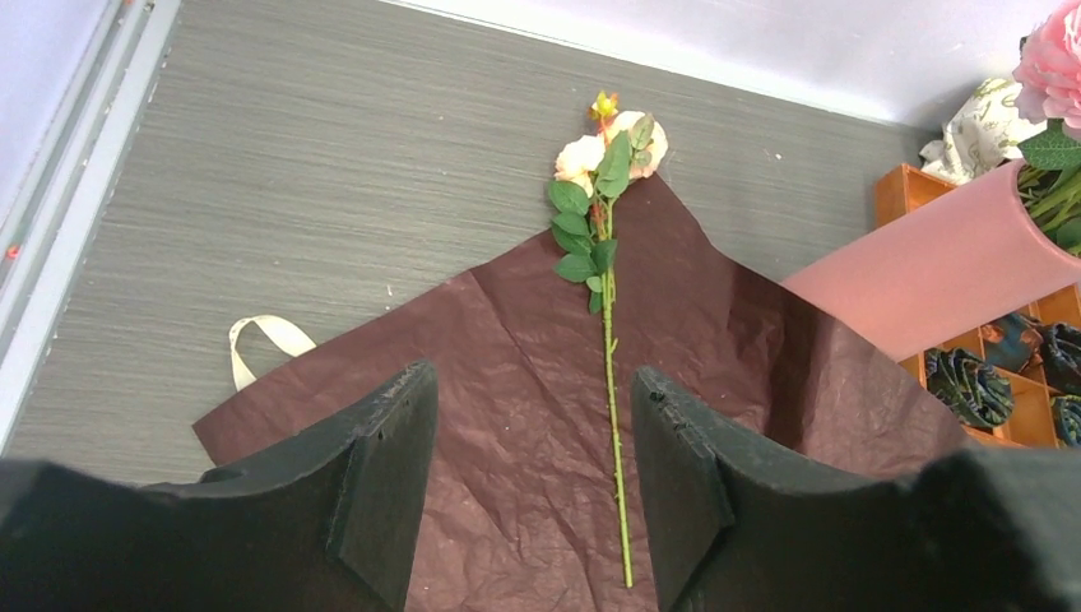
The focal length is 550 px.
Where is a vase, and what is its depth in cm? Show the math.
Pixel: (955, 264)
Edges: (904, 216), (960, 333)
Apparent span = √((960 − 904)² + (333 − 216)²) = 130 px
Actual span ≈ 10.1 cm
Depth = focal length × actual span / apparent span = 550 × 10.1 / 130 = 42.7 cm
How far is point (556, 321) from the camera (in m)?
0.536
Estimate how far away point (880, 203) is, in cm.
72.6
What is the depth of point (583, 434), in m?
0.499
